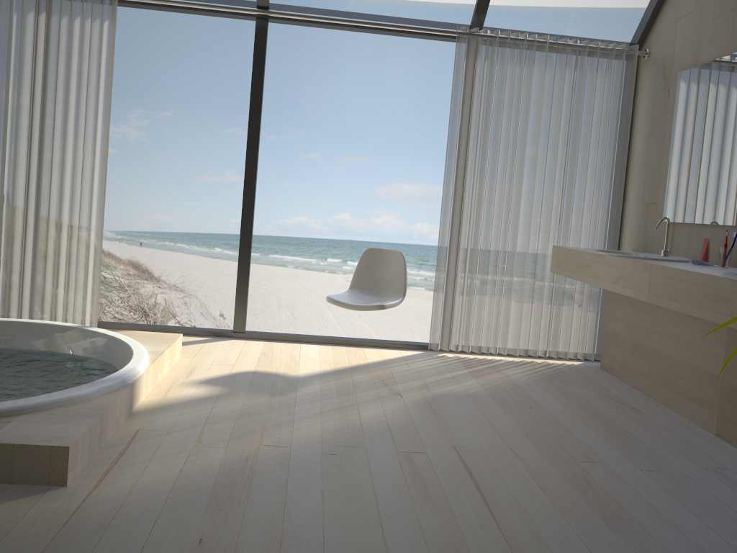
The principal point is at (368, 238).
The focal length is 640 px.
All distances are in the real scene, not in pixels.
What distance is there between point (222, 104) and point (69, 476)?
12.7m

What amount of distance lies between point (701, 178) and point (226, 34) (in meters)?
12.2

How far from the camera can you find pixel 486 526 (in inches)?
75.2

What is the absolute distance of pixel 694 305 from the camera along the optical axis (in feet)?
8.31

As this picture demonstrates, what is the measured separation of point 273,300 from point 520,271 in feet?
35.3

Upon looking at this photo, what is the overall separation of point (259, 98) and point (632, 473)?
9.71 ft

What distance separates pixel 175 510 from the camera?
1.85 m

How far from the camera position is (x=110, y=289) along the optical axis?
43.5 ft

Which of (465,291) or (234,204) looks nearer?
(465,291)

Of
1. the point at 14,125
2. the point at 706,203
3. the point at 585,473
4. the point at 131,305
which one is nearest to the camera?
the point at 585,473

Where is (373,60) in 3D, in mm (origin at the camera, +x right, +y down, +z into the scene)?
(105, -3963, 14239)

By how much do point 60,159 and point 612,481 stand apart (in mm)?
3476

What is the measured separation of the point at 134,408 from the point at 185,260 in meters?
11.6

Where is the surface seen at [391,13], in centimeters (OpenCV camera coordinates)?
(50, -501, 1419)

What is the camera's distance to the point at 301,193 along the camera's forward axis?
1432 cm

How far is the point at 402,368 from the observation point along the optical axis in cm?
372

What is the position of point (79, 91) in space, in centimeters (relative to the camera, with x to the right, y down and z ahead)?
(-174, -88, 384)

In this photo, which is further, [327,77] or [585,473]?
[327,77]

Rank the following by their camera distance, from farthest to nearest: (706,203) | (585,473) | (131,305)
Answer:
(131,305), (706,203), (585,473)

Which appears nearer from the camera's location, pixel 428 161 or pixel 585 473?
pixel 585 473

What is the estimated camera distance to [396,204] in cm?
1438

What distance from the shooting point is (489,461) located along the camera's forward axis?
7.92 ft

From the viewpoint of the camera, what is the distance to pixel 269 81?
1406cm
